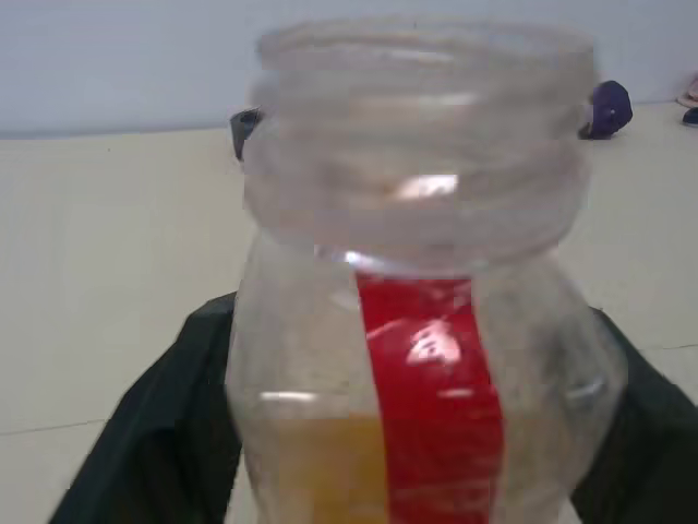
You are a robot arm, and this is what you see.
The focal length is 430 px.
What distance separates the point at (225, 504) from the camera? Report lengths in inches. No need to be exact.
About 3 inches.
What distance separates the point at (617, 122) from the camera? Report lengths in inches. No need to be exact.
About 17 inches.
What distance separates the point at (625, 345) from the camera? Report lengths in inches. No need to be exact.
About 3 inches.
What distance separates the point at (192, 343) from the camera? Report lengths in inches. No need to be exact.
About 3 inches.
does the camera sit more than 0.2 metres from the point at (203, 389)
Nope
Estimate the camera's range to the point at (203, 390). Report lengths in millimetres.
Maybe 63 millimetres.
